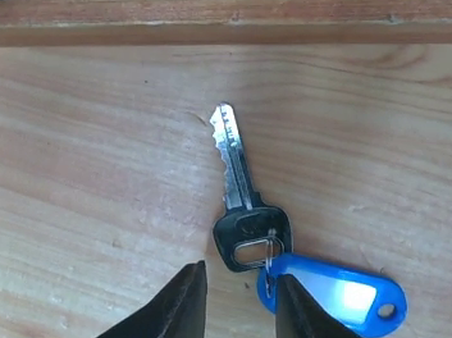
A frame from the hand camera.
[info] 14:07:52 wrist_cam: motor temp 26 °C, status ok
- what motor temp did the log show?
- 26 °C
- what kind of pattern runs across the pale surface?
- wood grain lines
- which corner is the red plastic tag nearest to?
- it's blue, nearest the bottom right
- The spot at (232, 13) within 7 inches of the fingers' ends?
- yes
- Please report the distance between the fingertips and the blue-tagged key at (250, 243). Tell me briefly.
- 0.6 inches away.
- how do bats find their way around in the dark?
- many bats make high-pitched sounds and listen for the echoes.
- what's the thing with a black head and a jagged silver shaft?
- a key
